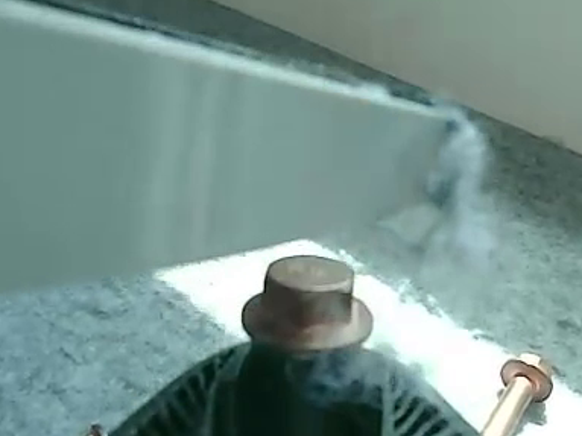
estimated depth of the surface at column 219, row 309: 28.4cm
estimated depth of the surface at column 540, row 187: 39.5cm
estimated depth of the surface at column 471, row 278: 31.6cm
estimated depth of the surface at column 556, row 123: 44.2cm
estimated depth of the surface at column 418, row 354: 27.2cm
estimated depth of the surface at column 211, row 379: 11.2cm
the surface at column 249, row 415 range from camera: 11.2cm
